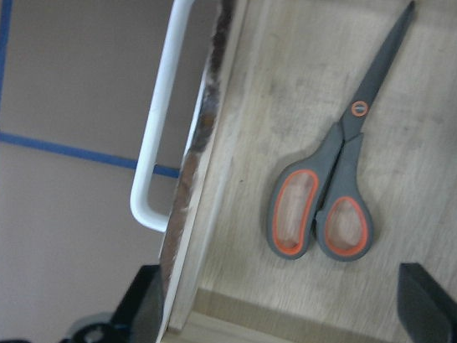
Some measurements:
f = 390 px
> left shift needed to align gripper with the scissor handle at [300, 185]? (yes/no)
No.
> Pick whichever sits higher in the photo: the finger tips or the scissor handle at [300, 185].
The scissor handle at [300, 185].
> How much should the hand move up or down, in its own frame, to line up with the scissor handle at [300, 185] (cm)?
2.8 cm up.
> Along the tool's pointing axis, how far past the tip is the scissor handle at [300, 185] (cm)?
12.2 cm.
